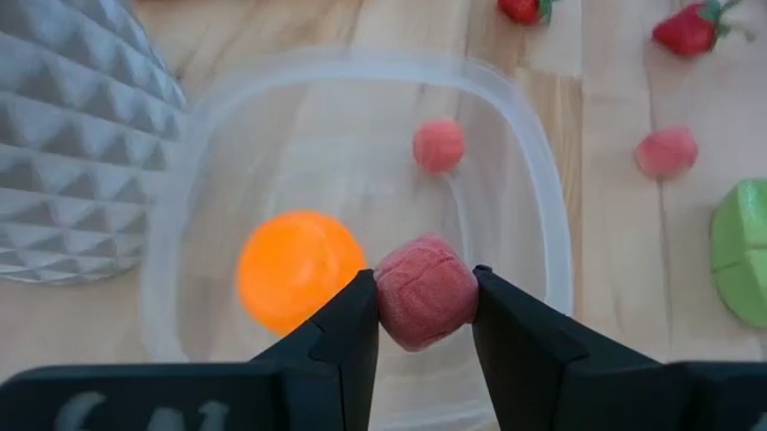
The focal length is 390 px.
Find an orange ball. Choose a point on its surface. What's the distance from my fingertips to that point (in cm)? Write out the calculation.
Where the fingertips would meet: at (423, 287), depth ~ 11.0 cm
Orange ball: at (300, 269), depth ~ 14.9 cm
Forward = object depth - fingertip depth = 14.9 - 11.0 = 3.9 cm
Right of the fingertips ~ -4.3 cm
Down from the fingertips ~ 0.0 cm
Distance = sqrt(forward**2 + right**2 + down**2) = sqrt(3.9**2 + (-4.3)**2 + 0.0**2) = 5.8 cm
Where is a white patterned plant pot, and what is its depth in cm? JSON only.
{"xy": [66, 156], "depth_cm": 13.1}
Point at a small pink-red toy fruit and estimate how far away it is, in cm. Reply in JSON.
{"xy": [427, 291], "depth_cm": 9.2}
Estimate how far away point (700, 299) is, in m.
0.199
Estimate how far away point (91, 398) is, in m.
0.036
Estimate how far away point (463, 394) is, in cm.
17.9
